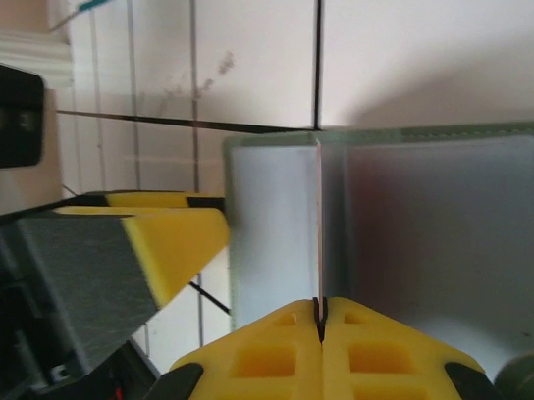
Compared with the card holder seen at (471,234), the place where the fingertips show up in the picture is lower.
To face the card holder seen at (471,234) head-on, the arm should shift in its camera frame up.
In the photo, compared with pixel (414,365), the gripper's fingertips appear higher.
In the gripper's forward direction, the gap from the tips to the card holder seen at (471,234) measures 0.6 inches.
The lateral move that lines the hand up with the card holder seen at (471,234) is 1.5 inches to the right.
